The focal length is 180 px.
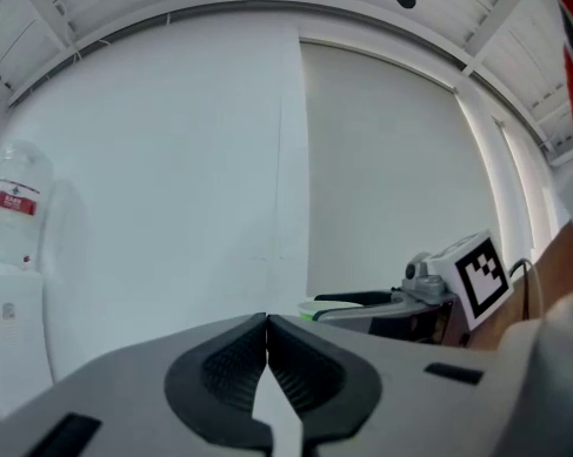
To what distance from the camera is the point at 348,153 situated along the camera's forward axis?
30.75 inches

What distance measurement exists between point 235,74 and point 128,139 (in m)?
0.54

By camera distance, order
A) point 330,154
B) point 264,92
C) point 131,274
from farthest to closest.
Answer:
point 330,154 > point 264,92 > point 131,274

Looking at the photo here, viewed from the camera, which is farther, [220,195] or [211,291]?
[220,195]

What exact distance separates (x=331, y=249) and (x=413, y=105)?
1195 mm

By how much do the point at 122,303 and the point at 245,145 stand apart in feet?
2.16

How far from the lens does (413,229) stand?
75.1 centimetres

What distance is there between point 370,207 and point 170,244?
0.77 m

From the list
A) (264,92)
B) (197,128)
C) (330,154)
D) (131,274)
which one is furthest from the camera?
(330,154)

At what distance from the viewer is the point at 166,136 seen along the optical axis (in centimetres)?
52.9

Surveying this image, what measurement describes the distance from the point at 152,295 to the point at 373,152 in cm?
107.4

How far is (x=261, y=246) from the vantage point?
0.48 metres

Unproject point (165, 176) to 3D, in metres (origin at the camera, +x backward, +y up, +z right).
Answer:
(-0.498, 0.175, -0.399)

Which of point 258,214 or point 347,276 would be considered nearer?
point 258,214

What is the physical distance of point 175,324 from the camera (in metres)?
0.41

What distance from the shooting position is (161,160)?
0.51m

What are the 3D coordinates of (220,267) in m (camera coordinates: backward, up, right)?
(-0.458, -0.108, -0.179)

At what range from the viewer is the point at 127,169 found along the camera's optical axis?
1.602ft

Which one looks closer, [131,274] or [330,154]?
[131,274]

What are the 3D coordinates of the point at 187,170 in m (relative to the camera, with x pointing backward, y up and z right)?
(-0.508, 0.190, -0.318)

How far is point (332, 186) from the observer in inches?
28.91

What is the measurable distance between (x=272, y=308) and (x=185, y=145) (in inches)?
23.74

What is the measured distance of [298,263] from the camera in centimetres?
47.6
